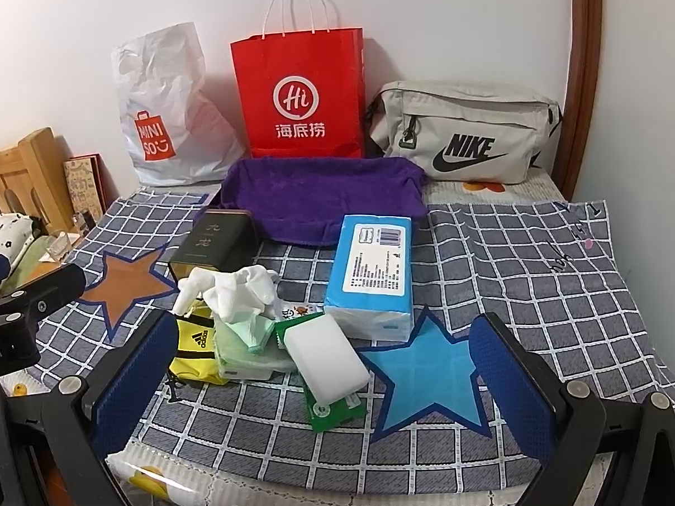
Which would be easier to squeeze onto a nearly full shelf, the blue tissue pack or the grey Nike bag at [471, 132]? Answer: The blue tissue pack
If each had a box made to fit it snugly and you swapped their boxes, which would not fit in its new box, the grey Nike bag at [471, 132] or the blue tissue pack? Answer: The grey Nike bag
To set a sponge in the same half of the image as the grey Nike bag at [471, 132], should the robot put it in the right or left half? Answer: Right
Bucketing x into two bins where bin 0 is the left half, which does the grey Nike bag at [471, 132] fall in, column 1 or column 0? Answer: Column 1
